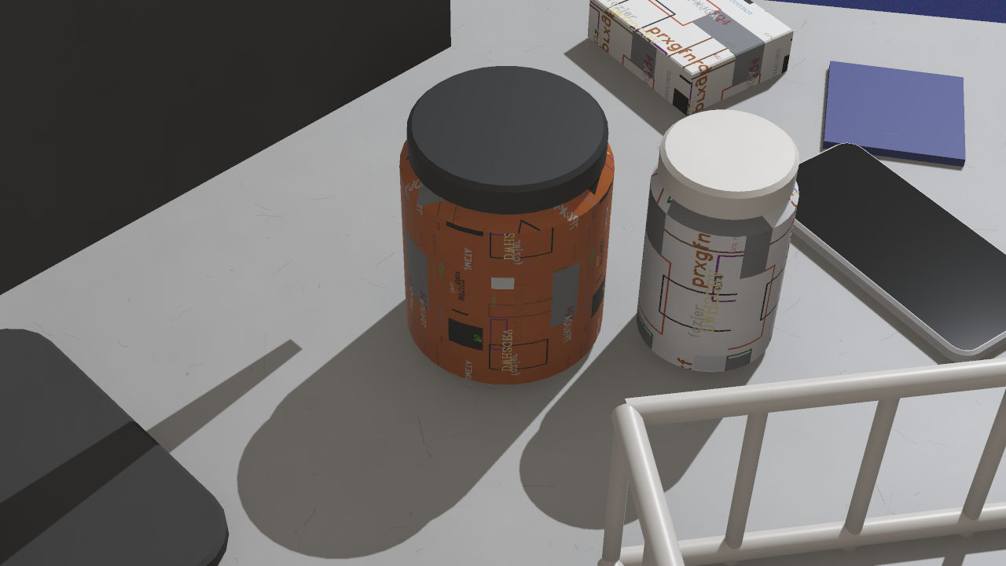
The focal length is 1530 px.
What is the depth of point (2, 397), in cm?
64.7
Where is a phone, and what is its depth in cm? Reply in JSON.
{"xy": [904, 251], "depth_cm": 72.1}
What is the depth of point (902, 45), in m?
0.855
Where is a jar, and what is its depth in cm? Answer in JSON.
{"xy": [505, 223], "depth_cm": 59.9}
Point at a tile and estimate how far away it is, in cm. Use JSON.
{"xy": [896, 112], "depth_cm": 80.3}
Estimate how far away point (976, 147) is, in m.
0.790
